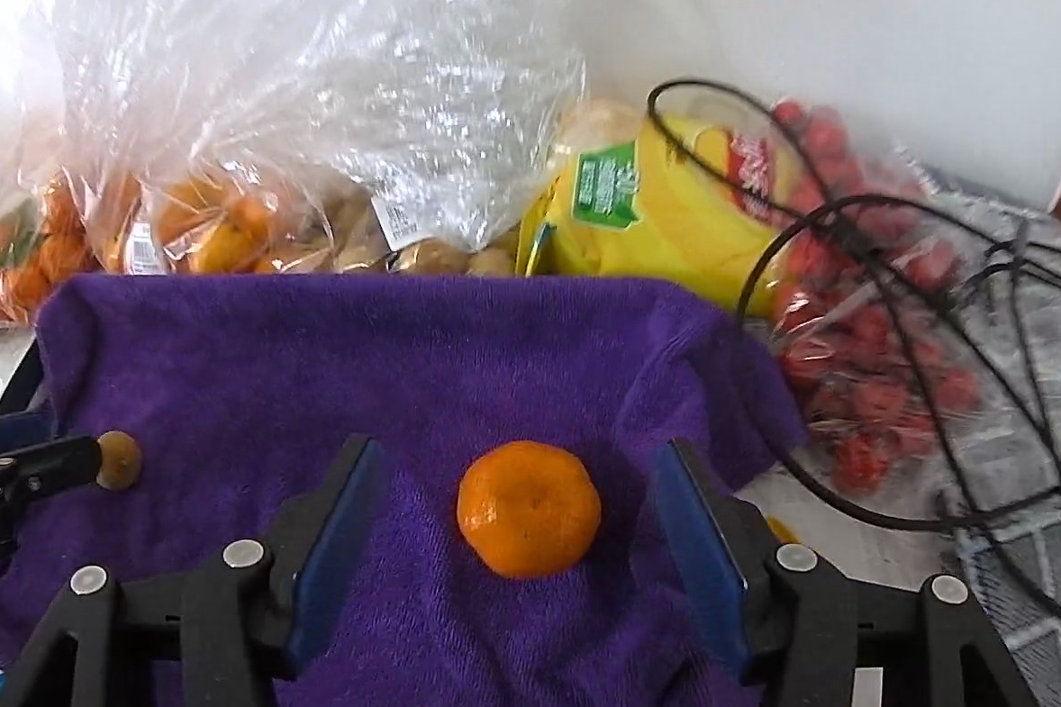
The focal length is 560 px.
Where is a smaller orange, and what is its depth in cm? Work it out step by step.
Location: (526, 500)
Edges: (457, 509), (600, 509)
Apparent size = 600 - 457 = 143 px
Actual size ≈ 4.3 cm
Depth = focal length * actual size / apparent size = 560 * 4.3 / 143 = 16.8 cm
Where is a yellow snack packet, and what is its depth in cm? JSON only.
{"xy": [631, 207], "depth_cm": 22.9}
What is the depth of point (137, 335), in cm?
24.8
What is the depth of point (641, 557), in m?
0.154
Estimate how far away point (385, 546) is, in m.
0.180
